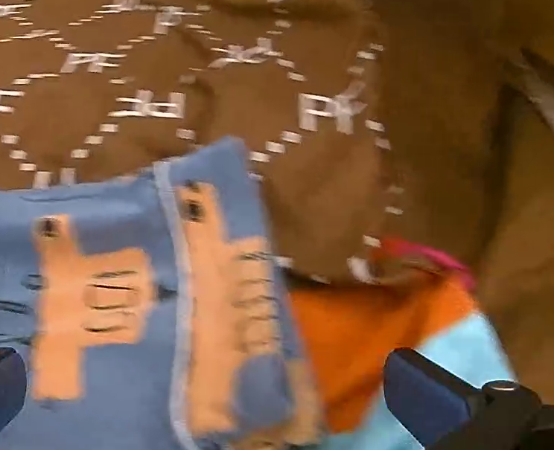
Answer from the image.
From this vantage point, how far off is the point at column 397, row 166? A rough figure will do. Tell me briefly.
The point at column 397, row 166 sits about 25 cm away.
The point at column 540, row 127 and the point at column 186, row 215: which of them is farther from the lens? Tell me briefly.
It's the point at column 540, row 127.
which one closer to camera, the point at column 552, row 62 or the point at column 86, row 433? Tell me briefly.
The point at column 86, row 433.
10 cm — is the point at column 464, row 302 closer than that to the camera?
No
